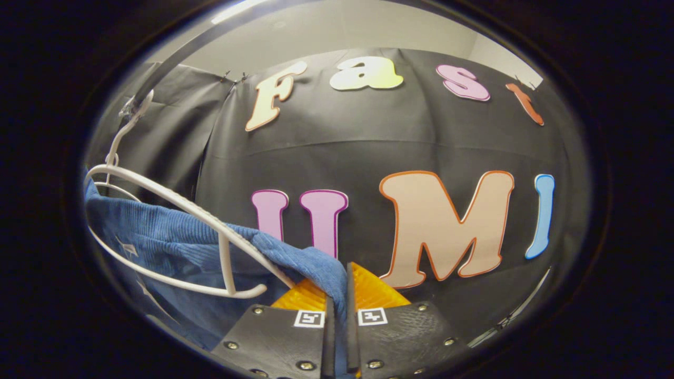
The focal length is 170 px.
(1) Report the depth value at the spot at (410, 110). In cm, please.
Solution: Roughly 36.2 centimetres from the viewpoint.
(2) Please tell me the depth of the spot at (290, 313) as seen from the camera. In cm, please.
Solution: About 6.1 centimetres.
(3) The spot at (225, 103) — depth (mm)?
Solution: 616 millimetres from the camera.
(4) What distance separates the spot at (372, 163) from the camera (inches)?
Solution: Roughly 14.1 inches.
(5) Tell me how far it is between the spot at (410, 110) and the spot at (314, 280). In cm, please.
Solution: Roughly 46.2 centimetres in a straight line.
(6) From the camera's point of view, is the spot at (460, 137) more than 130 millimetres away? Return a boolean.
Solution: True
